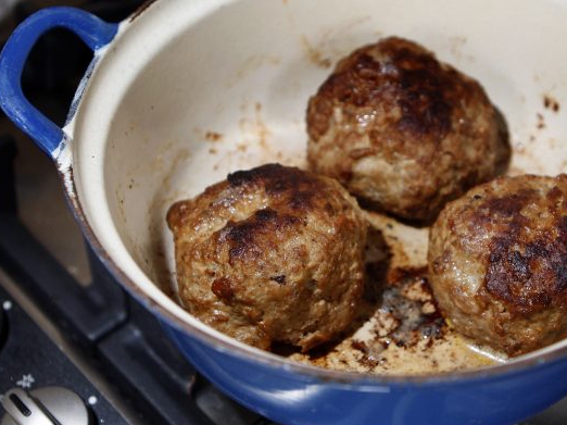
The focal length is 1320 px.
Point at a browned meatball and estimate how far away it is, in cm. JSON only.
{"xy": [530, 260], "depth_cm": 48.7}
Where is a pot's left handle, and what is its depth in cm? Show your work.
Position in the image: (19, 58)
Endpoints: (14, 123), (70, 8)
Size in the image = sqrt((70 - 14)^2 + (123 - 8)^2) = 128 px
Physical size ≈ 4.6 cm
Depth = focal length * physical size / size in the image = 1320 * 4.6 / 128 = 47.4 cm
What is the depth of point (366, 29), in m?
0.586
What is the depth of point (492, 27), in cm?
57.6
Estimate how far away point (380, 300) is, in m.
0.540
